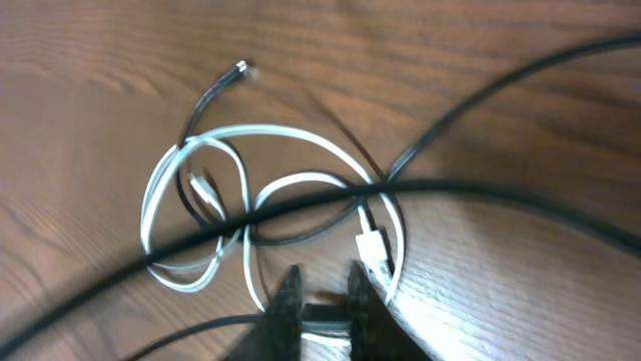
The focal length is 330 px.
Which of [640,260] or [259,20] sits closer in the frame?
[640,260]

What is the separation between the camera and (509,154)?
0.487 ft

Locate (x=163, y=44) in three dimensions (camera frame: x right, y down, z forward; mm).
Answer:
(-138, -121, 290)

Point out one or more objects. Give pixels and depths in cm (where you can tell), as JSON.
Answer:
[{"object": "white plug", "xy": [373, 249], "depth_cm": 17.6}, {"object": "white cable", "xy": [251, 130]}]

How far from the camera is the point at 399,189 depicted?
0.172 metres

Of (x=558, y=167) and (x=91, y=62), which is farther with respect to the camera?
(x=91, y=62)

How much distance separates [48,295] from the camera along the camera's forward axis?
0.361 m

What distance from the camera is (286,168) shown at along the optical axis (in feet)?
0.690

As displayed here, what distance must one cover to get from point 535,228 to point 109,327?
347 millimetres

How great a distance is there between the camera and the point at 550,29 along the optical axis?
0.144 meters

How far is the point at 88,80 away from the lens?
13.95 inches

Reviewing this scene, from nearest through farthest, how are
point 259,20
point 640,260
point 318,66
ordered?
point 640,260 < point 318,66 < point 259,20

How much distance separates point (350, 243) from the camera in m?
0.184

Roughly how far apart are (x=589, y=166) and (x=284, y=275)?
0.541 ft

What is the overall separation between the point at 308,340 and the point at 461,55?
178 mm

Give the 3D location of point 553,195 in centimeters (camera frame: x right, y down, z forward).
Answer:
(10.2, 0.7, 13.9)

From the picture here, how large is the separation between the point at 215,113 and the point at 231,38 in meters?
0.058

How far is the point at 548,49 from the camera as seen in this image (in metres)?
0.144
